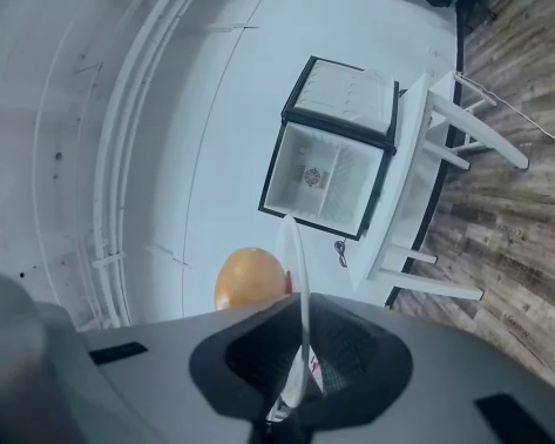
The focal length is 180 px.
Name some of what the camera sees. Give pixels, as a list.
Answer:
- food (250,277)
- small fridge (330,168)

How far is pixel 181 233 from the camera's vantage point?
1.800 meters

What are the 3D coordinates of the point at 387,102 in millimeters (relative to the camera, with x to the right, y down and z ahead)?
(448, -501, 557)

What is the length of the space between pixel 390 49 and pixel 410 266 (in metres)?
1.927

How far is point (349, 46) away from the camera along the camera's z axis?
1.022m

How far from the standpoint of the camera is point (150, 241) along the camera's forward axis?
195.1 cm

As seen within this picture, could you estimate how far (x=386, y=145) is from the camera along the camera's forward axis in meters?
0.562

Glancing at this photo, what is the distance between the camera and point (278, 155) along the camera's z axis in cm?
70.5

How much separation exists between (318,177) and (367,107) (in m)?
0.414

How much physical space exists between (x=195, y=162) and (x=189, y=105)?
0.583m

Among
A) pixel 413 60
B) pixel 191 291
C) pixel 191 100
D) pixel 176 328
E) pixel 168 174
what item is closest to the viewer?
pixel 176 328

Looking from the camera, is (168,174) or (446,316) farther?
(168,174)

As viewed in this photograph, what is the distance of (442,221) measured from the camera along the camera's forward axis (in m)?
0.979

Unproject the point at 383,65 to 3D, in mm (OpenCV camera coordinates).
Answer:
(831, -1308, 986)

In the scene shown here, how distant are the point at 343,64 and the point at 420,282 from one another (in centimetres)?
107.7

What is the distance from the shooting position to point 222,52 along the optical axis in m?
1.290

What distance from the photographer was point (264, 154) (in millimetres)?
1405

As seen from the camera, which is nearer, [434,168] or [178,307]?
[434,168]
